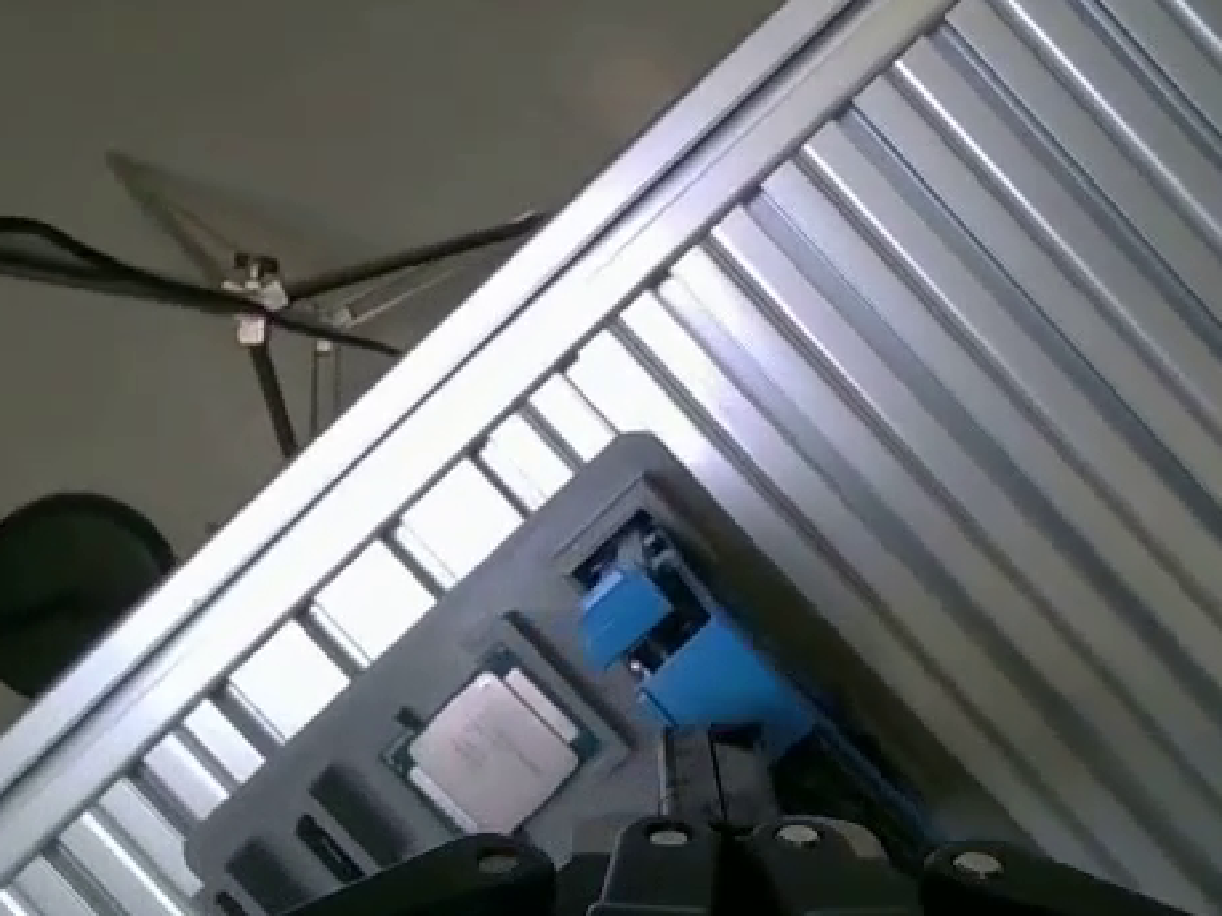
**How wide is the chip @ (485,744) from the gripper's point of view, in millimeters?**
about 44 millimeters

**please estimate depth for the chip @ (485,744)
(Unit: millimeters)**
about 328 millimeters

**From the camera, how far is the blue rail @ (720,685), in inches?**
about 7.2 inches

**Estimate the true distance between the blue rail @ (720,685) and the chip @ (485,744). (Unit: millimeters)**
about 164 millimeters

